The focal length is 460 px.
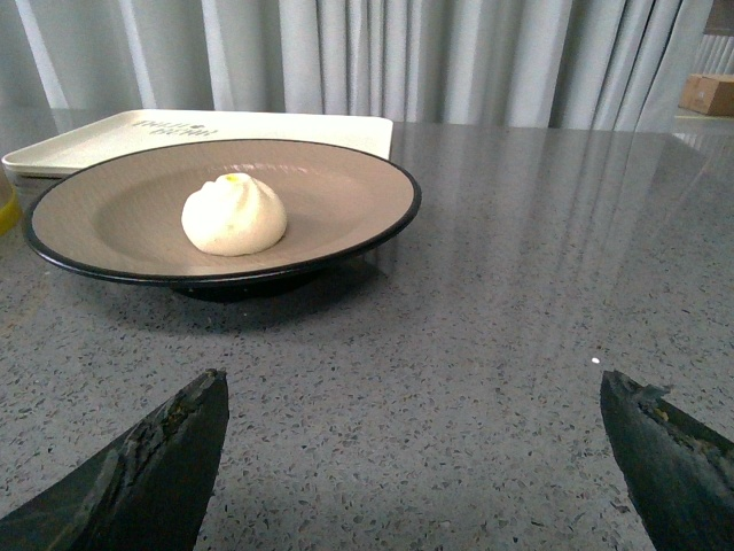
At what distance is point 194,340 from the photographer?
22.6 cm

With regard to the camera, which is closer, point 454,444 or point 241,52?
point 454,444

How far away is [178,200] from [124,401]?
0.168m

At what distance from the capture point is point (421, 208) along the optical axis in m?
0.386

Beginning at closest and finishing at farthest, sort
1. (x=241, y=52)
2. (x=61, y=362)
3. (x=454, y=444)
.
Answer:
(x=454, y=444) → (x=61, y=362) → (x=241, y=52)

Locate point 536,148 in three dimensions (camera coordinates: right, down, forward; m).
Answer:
(0.213, -0.167, 0.574)

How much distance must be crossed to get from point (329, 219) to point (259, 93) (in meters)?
0.507

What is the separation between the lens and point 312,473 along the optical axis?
0.162 meters

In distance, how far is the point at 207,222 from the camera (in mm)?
242

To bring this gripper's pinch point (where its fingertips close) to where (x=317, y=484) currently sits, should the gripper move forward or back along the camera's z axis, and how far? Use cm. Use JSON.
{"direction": "forward", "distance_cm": 5.8}

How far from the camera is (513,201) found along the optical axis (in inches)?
16.10

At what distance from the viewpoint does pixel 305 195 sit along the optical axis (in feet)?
1.082

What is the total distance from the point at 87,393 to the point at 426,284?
183mm

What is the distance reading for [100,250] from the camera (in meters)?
0.219

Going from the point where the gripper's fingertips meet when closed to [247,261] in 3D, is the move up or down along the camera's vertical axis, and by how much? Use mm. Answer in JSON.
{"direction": "up", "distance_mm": 33}

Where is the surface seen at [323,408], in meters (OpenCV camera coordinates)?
(-0.018, 0.053, 0.189)

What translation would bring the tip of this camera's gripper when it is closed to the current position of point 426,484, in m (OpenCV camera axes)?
(0.013, 0.049, 0.059)

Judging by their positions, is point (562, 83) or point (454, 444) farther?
point (562, 83)

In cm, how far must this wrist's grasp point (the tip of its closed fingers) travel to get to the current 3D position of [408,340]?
13.0

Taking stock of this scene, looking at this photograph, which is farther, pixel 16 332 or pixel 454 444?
pixel 16 332

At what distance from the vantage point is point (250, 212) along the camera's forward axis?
0.800 feet

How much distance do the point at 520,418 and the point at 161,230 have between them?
0.759 ft

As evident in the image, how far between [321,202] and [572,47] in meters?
0.534

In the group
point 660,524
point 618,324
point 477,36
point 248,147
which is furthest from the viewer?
point 477,36

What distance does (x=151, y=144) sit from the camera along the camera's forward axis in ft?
1.790

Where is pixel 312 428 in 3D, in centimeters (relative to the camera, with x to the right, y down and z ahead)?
(-2.2, 5.8, 18.0)

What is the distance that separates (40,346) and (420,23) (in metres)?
0.598
